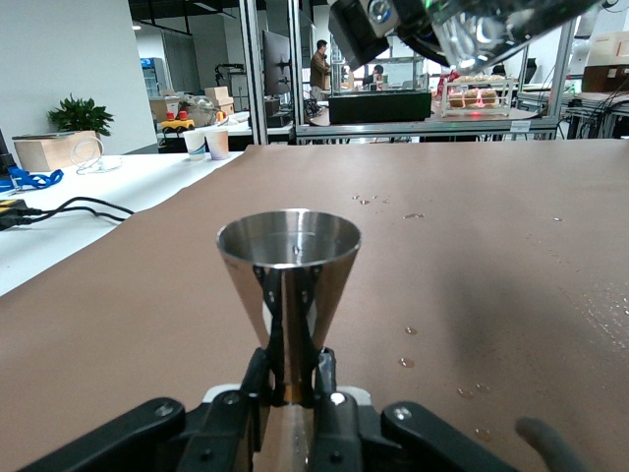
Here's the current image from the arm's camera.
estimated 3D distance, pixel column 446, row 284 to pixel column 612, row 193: 0.469 m.
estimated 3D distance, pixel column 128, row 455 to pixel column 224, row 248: 0.060 m.
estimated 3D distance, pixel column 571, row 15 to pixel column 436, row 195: 0.483 m.
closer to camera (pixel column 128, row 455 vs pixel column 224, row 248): Pixel column 128, row 455.
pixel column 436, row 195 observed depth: 0.691 m.
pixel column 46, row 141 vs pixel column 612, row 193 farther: Pixel column 46, row 141.
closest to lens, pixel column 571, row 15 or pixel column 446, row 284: Pixel column 571, row 15.
